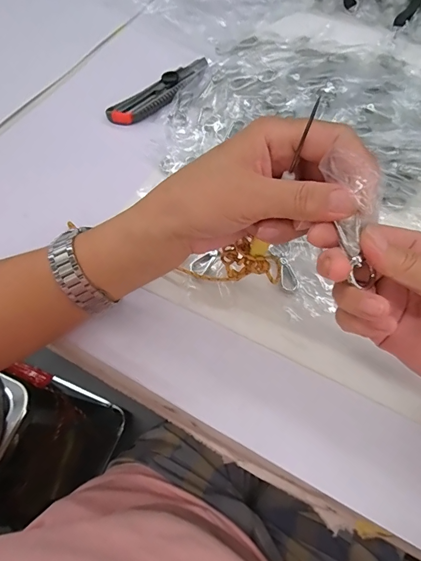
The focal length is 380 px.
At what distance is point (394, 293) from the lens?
26.3 centimetres

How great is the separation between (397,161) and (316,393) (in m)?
0.255

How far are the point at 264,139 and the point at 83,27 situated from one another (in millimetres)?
1120

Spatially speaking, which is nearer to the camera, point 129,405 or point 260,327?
point 260,327

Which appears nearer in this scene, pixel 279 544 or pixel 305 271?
pixel 305 271

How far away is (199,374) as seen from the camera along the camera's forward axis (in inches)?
12.77

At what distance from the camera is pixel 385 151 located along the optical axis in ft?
1.294

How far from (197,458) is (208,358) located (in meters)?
0.253

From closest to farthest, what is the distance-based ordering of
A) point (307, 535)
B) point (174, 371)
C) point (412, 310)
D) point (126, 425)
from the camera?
point (412, 310) → point (174, 371) → point (307, 535) → point (126, 425)

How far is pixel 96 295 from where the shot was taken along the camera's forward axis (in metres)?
0.291

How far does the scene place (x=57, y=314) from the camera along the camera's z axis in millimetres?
314

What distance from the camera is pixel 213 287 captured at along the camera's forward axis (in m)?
0.357

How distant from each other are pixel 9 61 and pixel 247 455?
1.206 meters

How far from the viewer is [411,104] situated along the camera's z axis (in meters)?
0.420

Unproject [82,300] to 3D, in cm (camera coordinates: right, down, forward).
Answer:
(-9.7, 1.5, 28.9)

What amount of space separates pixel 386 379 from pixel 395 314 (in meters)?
0.068

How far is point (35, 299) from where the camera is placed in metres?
0.299

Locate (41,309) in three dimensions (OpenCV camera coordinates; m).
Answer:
(-0.136, 0.024, 0.306)

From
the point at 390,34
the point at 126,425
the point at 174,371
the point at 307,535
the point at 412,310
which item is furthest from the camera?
the point at 126,425

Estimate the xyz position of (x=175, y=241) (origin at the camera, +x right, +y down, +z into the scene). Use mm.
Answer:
(-24, -27, 266)

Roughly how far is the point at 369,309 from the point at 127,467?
0.402 metres

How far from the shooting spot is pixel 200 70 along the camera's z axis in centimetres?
50.0

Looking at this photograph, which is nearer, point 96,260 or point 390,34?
point 96,260
